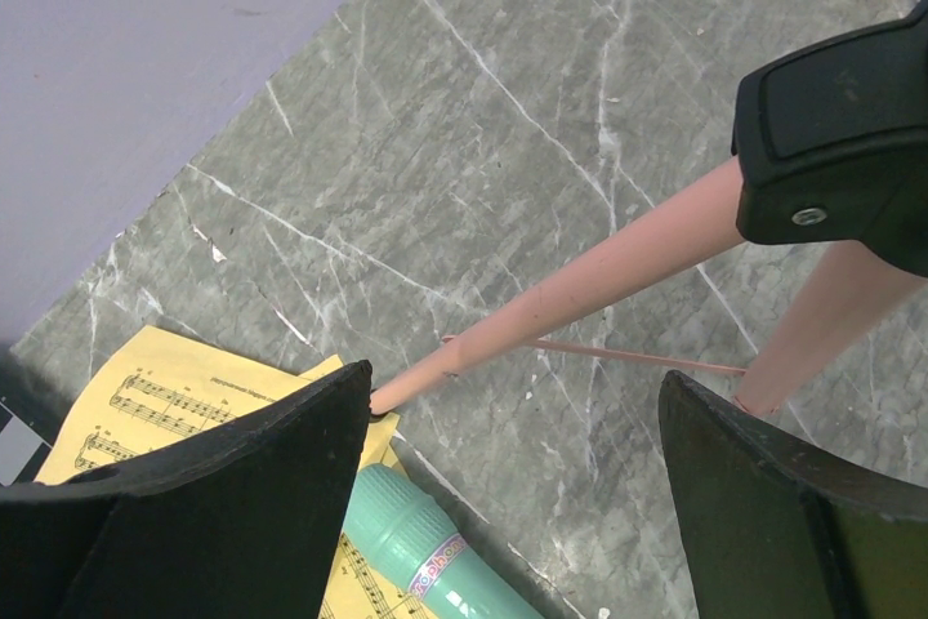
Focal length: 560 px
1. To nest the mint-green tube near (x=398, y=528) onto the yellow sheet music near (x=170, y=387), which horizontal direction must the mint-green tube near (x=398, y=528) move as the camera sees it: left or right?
left
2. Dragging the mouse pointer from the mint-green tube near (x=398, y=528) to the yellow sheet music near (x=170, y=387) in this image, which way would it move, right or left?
left
